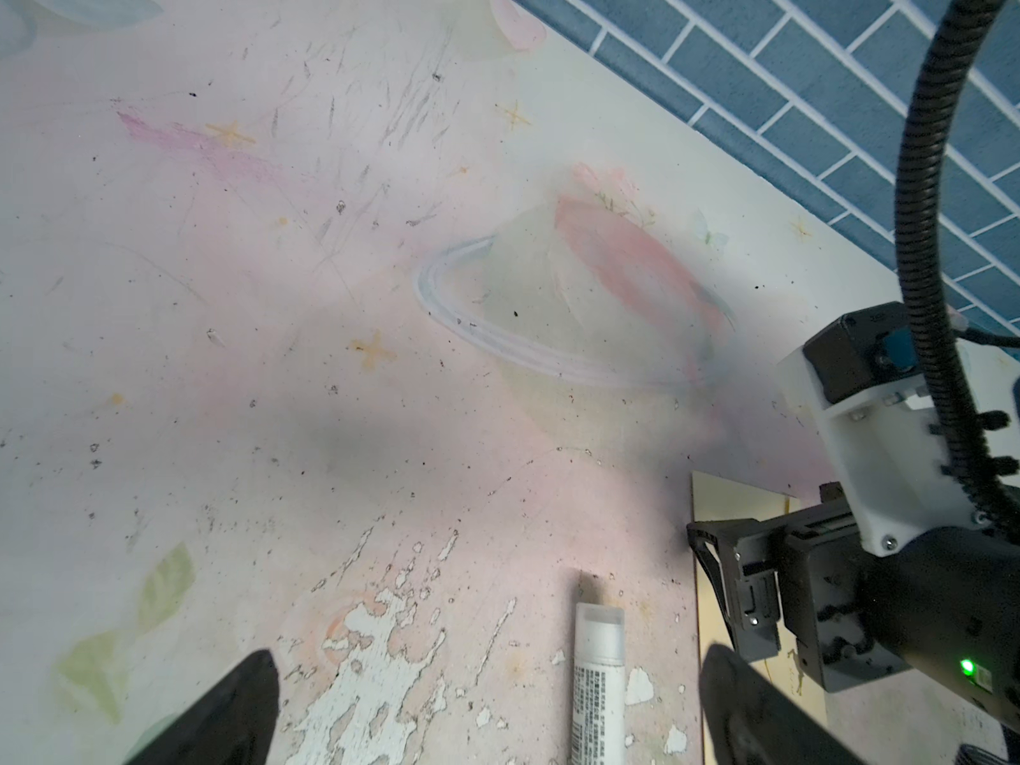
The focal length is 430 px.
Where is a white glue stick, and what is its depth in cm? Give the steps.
Location: (598, 715)
Edge pixels: (574, 684), (623, 684)
Size in the image = 623 − 574 = 49 px
Physical size ≈ 2.5 cm
Depth = focal length × physical size / size in the image = 430 × 2.5 / 49 = 21.9 cm
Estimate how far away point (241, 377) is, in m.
0.210
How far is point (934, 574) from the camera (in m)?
0.163
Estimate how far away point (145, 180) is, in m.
0.217
